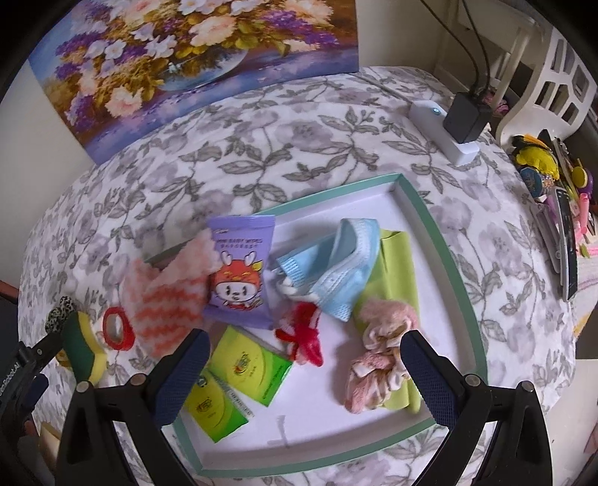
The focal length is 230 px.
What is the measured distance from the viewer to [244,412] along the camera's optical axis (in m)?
0.165

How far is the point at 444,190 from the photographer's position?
0.232 metres

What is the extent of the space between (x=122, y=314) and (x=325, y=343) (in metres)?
0.234

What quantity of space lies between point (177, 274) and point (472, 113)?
1.142 ft

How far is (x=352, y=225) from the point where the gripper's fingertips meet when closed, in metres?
0.071

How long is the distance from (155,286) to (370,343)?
17.5cm

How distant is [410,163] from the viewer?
246 millimetres

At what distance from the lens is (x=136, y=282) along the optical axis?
0.591ft

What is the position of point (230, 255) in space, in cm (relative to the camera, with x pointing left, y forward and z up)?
(6.2, 19.0, 0.7)

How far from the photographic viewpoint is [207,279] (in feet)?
0.615

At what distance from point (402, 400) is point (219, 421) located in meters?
0.161

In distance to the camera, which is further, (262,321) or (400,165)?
(400,165)

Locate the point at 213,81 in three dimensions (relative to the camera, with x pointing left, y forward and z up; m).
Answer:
(0.158, 0.287, 0.320)

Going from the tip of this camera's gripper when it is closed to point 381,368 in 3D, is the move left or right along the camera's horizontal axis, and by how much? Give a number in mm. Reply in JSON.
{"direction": "right", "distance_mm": 59}

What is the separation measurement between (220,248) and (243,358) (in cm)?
9.6

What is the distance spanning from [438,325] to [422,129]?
27.0 cm

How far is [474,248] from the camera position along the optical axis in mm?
208

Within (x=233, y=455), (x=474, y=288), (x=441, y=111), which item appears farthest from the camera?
(x=441, y=111)

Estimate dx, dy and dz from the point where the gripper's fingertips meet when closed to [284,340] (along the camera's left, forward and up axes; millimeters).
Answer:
(16, 47, -25)

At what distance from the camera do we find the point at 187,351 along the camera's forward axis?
0.082 meters

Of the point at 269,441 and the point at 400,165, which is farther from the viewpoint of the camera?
the point at 400,165

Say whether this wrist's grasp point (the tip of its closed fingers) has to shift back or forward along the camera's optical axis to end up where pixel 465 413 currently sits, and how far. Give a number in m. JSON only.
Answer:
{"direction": "back", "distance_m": 0.084}

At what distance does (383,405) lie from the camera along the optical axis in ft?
0.551

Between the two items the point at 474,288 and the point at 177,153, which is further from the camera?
the point at 177,153

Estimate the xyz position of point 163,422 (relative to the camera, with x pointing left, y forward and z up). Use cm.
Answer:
(4.9, 5.5, -5.6)

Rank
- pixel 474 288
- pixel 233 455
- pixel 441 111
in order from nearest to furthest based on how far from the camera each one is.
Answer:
pixel 233 455 → pixel 474 288 → pixel 441 111

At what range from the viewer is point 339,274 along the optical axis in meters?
0.168
